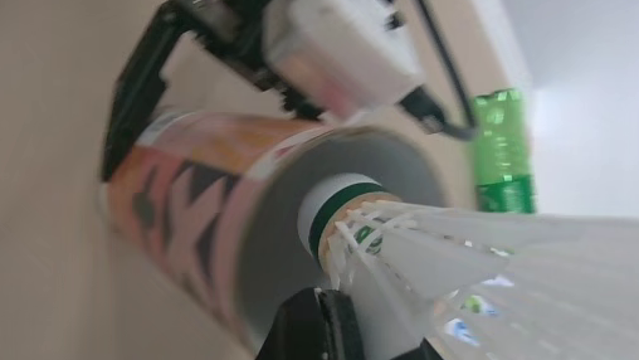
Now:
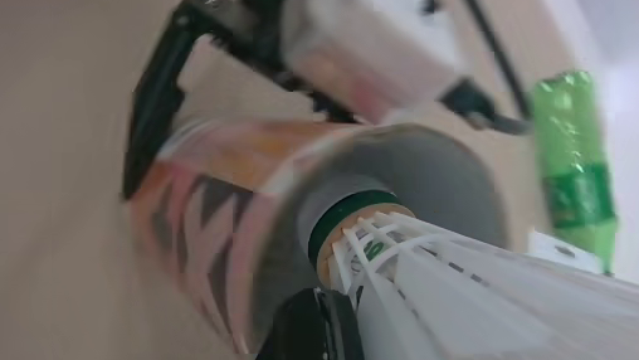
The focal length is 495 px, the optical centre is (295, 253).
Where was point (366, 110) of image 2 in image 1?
[336, 109]
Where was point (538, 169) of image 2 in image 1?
[472, 177]
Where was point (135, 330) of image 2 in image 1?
[105, 305]
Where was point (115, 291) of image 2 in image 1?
[87, 267]
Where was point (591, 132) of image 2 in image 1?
[519, 147]
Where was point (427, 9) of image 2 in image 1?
[391, 24]
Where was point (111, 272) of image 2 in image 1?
[84, 249]
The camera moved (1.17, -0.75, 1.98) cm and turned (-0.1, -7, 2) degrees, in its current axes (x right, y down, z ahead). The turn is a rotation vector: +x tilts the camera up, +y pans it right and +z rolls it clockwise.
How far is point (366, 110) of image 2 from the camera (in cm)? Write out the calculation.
In image 1: (336, 109)
Lens distortion: small
Without the rotation = (336, 109) rotated by (0.1, 7, -2) degrees = (393, 103)
Parallax in x = 393 − 366 = 27 px
Pixels from centre = 393 − 295 = 98 px
Depth = (focal length × move right − pixels from centre × move ahead) ÷ parallax = (495 × 1.17 − 98 × 1.98) ÷ 27 = (579.15 − 194.04) ÷ 27 = 385.11 ÷ 27 = 14.3 cm
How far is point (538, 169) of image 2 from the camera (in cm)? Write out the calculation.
In image 1: (472, 177)
Lens distortion: small
Without the rotation = (472, 177) rotated by (0.1, 7, -2) degrees = (541, 164)
Parallax in y = 164 − 169 = -5 px, too small to triangulate
Depth ≈ 54.7 cm
